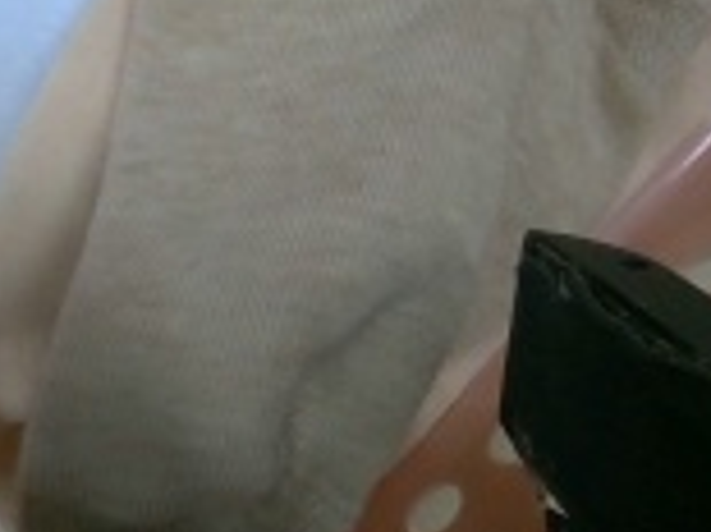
Measured from the camera, is the spot at pixel x=566, y=43 farther than the beige sock at x=332, y=144? (yes/no)

Yes

Depth estimate for the spot at pixel x=534, y=190, please. I need it in cm. Leave out the unit.

13.2

Which one's further back, the spot at pixel x=639, y=520 or the spot at pixel x=672, y=263?

spot at pixel x=672, y=263

Am I right that the spot at pixel x=451, y=483 is closer to the camera than the spot at pixel x=231, y=80, or not? (yes/no)

No

Give the depth of the spot at pixel x=571, y=176 relative to the camera. I need it in cm. Leave out the unit.

13.8

